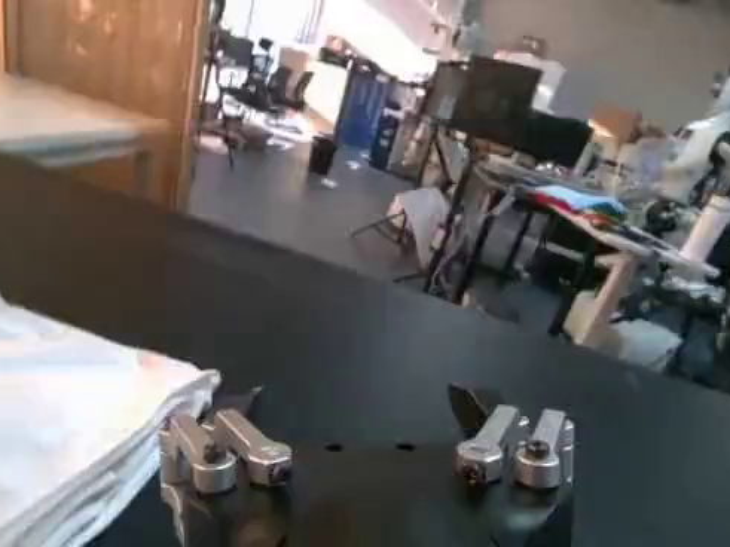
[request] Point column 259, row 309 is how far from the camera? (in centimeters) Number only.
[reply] 45.5
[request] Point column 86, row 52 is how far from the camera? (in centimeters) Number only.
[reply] 134.9
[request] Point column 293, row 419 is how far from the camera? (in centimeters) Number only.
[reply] 33.2
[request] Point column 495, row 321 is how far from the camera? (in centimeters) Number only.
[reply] 59.9
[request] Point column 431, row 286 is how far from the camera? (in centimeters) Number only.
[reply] 255.1
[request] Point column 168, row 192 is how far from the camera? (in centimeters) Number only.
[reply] 116.3
